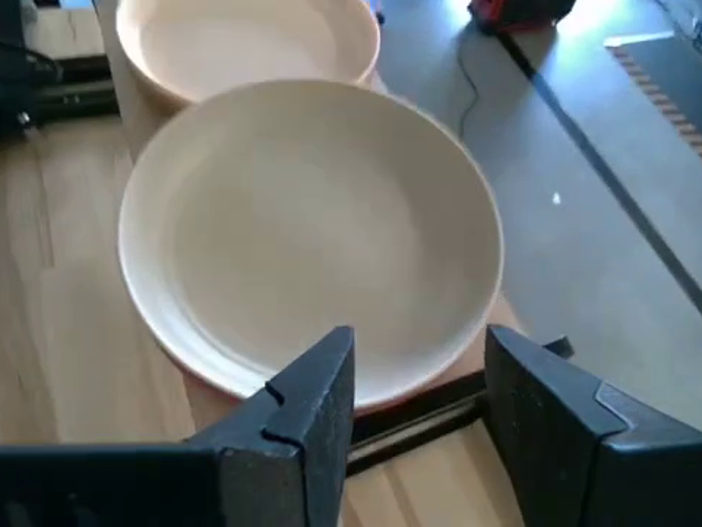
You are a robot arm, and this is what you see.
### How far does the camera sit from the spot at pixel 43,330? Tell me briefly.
Roughly 40.4 cm from the viewpoint.

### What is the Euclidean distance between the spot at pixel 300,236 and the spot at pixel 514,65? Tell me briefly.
~216.1 cm

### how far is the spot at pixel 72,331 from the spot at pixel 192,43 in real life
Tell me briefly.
25.2 cm

